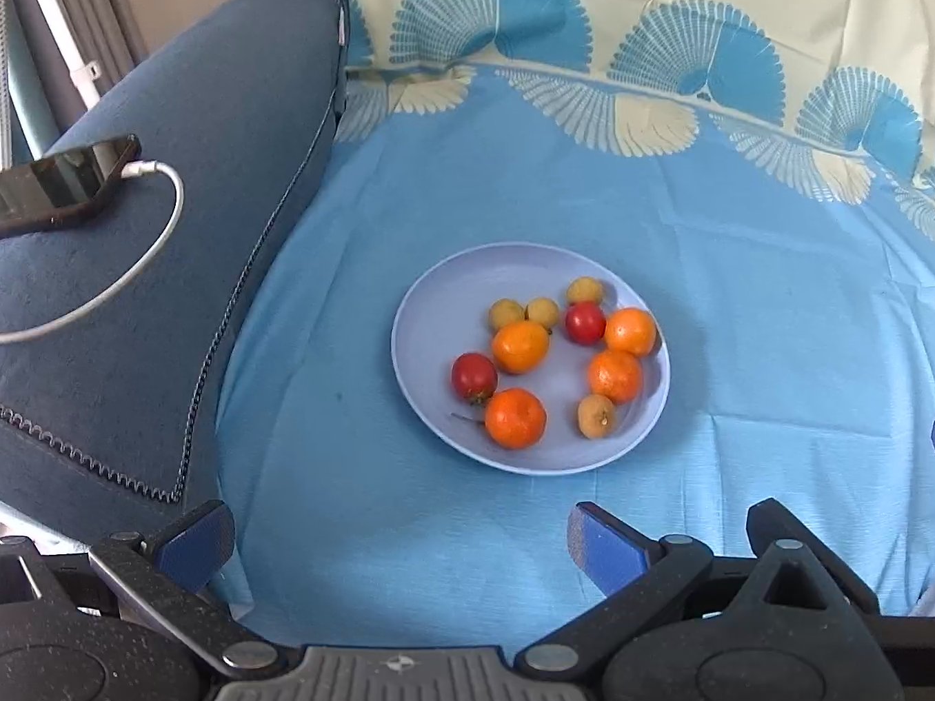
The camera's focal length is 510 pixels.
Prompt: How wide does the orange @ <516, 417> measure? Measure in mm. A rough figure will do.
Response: about 40 mm

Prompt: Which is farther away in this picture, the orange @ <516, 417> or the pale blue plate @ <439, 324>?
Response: the pale blue plate

